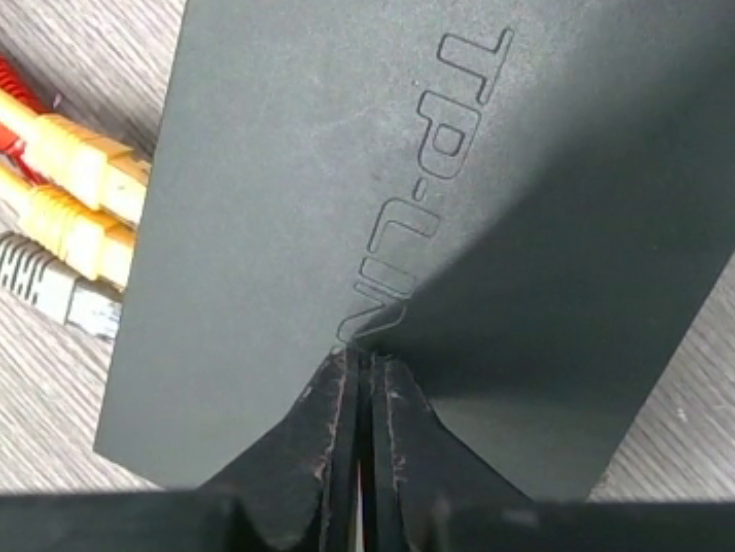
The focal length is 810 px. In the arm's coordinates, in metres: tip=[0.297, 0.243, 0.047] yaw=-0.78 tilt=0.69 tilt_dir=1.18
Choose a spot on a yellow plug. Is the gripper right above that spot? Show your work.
Yellow plug: pixel (87, 163)
Where the gripper would land: (414, 328)
Gap right in the image ≈ -0.064 m
Gap up in the image ≈ 0.036 m
Image right, in the arm's axes = (cos(yaw), sin(yaw)) = (cos(-0.78), sin(-0.78)) = (0.711, -0.703)
Image up, in the arm's axes = (-sin(yaw), cos(yaw)) = (0.703, 0.711)
Move = gap right × image right + gap up × image up = -0.064 × (0.711, -0.703) + 0.036 × (0.703, 0.711) = (-0.020, 0.071) m
New position = tip + move = (0.297, 0.243) + (-0.020, 0.071) = (0.277, 0.314) m
Distance to move = √((-0.020)² + 0.071²) = 0.074 m
Lined up (within 0.02 m)? 0.074 ≥ 0.02, so no
